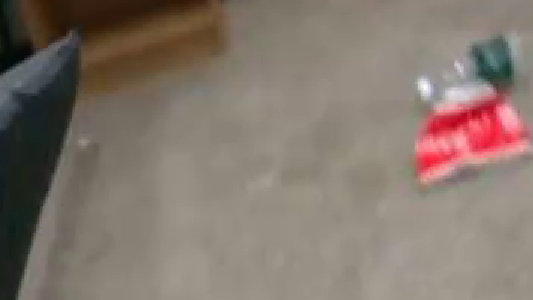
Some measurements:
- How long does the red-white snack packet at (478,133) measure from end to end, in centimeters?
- 15.6 centimeters
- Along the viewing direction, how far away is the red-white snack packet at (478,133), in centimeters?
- 106.9 centimeters
